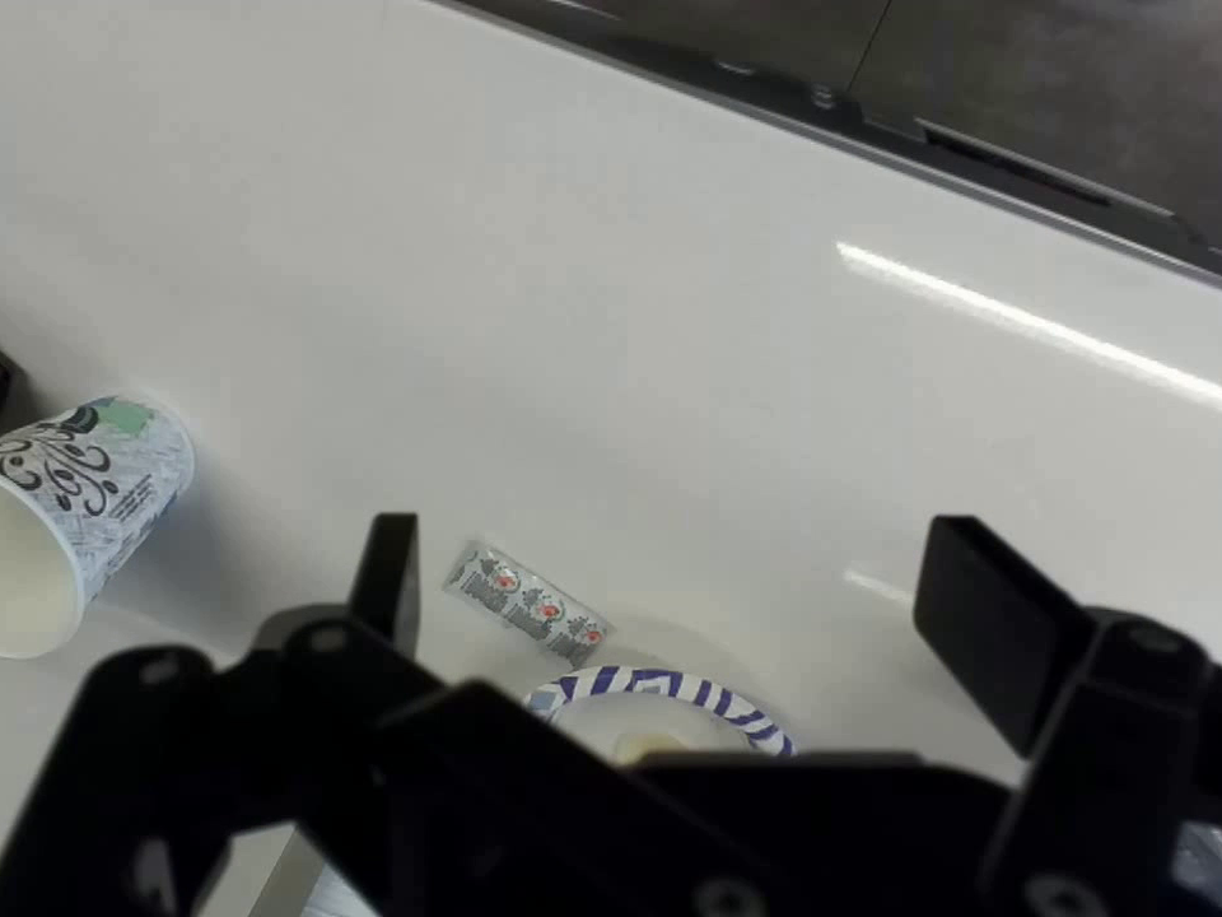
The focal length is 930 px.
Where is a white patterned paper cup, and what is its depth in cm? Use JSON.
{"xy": [12, 520], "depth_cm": 37.1}
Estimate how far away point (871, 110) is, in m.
0.422
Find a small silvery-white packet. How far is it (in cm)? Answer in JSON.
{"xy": [493, 581], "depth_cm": 44.5}
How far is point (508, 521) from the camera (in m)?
0.432
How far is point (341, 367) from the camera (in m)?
0.419
